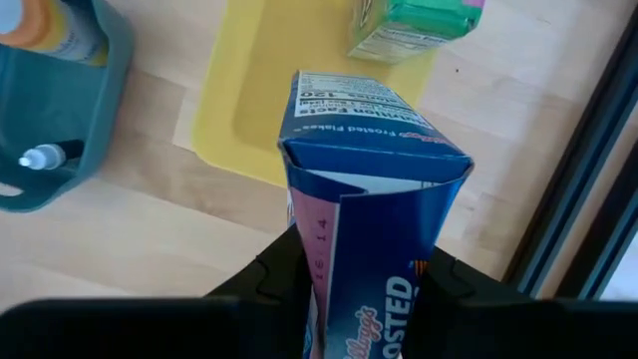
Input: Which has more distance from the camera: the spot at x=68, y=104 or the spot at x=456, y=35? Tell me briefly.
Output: The spot at x=68, y=104, by depth.
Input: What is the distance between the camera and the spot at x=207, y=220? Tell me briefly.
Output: Depth: 27.6 cm.
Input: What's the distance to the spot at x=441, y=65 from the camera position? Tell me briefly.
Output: Approximately 25.8 cm.
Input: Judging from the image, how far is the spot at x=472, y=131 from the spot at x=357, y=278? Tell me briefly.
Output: Just about 24.5 cm.
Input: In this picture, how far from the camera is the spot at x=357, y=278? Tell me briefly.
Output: Somewhere near 6.4 cm.
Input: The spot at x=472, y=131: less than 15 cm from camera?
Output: no
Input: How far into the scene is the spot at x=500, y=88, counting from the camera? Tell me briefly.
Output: The camera is 26.3 cm from the spot at x=500, y=88.
